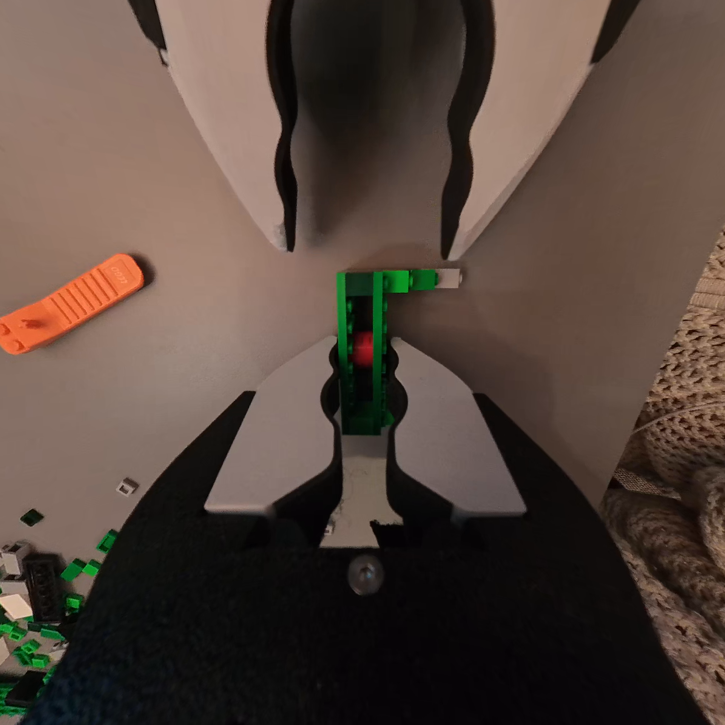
Which sits in front relative to the camera, the surface at x=202, y=60 or the surface at x=48, y=162?
surface at x=202, y=60
Say whether the surface at x=87, y=406 sits closer to the lens than the surface at x=292, y=451 does. Return a boolean.
False
Give me the range from the camera to the surface at x=369, y=199. I need it in centimetres. Roughly is fine. Leave out the unit.
13
Give the 3D distance separating the surface at x=292, y=451 and the surface at x=472, y=261. I need it in centimetres. Roughly is fine. Leave out the unit.
11
Range to the surface at x=695, y=283? I need it in centimetres. Roughly is fine. Leave out the unit.
14
